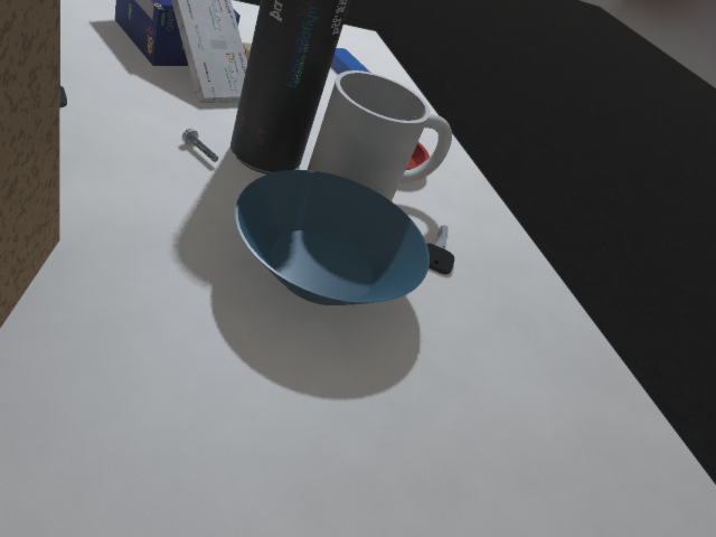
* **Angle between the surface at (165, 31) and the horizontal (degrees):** 90
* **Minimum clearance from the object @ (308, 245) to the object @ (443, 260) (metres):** 0.034
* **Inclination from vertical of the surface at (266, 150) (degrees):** 0
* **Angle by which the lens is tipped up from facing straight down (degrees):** 52
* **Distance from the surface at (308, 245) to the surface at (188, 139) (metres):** 0.125
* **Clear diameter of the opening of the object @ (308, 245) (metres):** 0.114
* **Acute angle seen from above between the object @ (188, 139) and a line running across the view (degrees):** 42
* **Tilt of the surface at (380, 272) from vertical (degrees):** 42
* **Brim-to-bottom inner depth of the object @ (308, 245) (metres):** 0.028
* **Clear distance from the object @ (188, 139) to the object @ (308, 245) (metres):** 0.062
